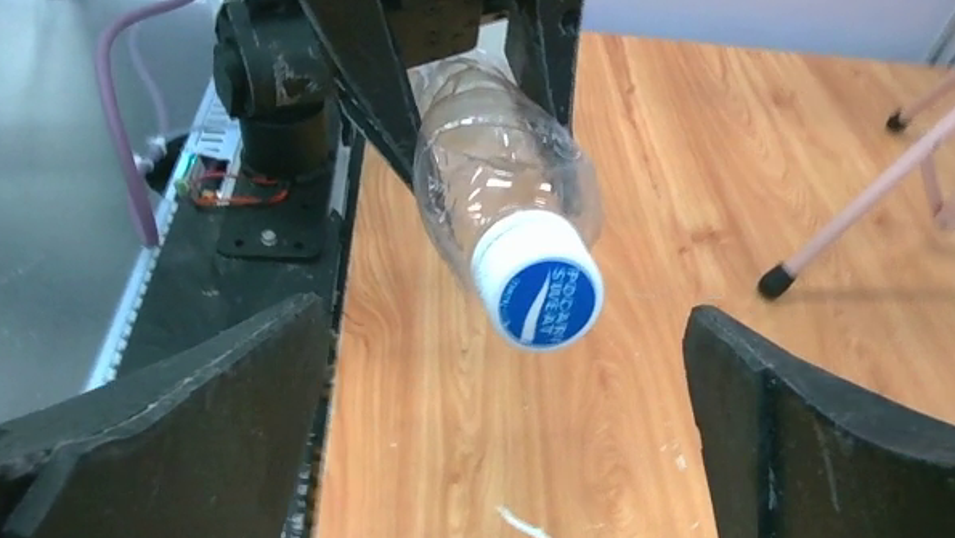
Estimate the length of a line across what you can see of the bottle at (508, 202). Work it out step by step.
Real span ≈ 5.3 cm
Opposite edges: (424, 224), (595, 181)
Apparent span = √((595 - 424)² + (224 - 181)²) = 176 px
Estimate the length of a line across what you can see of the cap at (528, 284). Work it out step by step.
Real span ≈ 2.9 cm
Opposite edges: (485, 306), (590, 253)
Apparent span = √((590 - 485)² + (306 - 253)²) = 118 px
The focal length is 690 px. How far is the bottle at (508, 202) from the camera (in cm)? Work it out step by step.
Distance = focal length × real span / apparent span = 690 × 5.3 / 176 = 20.8 cm
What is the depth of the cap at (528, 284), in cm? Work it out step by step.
Distance = focal length × real span / apparent span = 690 × 2.9 / 118 = 17.0 cm
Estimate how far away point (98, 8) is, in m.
0.666
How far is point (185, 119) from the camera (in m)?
0.571
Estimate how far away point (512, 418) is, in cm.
42.4
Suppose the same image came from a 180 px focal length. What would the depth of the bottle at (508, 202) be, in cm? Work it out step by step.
Distance = focal length × real span / apparent span = 180 × 5.3 / 176 = 5.4 cm
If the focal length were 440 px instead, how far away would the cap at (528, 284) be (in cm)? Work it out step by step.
Distance = focal length × real span / apparent span = 440 × 2.9 / 118 = 10.8 cm
